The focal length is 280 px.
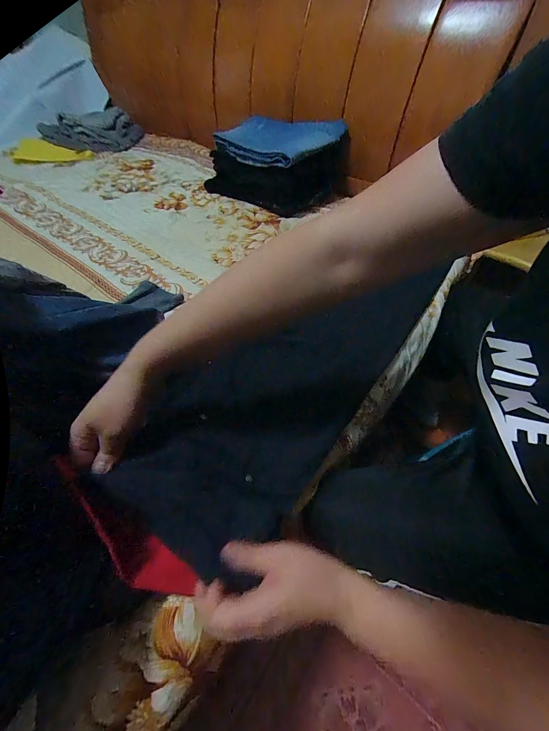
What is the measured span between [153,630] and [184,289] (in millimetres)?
531

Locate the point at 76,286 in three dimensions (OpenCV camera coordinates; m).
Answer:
(-0.423, -0.169, 0.593)

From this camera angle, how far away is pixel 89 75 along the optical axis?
120.9 centimetres

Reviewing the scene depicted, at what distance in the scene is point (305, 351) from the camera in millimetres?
452

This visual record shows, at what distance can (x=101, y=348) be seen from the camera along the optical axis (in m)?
0.40

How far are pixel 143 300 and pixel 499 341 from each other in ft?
1.84

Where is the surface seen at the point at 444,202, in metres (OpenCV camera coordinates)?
(0.125, -0.120, 0.204)

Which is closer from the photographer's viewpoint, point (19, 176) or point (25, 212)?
point (25, 212)

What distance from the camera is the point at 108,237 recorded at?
69.8 cm

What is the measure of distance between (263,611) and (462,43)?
1.18 meters

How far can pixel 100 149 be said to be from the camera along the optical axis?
1.04 m

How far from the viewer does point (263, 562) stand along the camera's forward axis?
235 mm

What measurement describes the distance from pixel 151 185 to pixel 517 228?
40.74 inches

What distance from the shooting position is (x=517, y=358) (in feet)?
0.72

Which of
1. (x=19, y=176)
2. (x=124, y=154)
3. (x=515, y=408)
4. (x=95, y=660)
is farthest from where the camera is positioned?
(x=124, y=154)

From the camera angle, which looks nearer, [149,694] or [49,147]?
[149,694]

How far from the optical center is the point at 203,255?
0.70m

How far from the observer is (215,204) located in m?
0.84

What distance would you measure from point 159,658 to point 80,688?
63mm

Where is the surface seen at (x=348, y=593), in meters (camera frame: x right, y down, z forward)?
(0.063, 0.192, 0.233)

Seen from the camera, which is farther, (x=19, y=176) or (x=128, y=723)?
(x=19, y=176)

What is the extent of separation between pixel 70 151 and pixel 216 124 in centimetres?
56.9

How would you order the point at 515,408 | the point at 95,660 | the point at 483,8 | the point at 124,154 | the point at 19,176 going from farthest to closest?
the point at 124,154, the point at 19,176, the point at 483,8, the point at 95,660, the point at 515,408
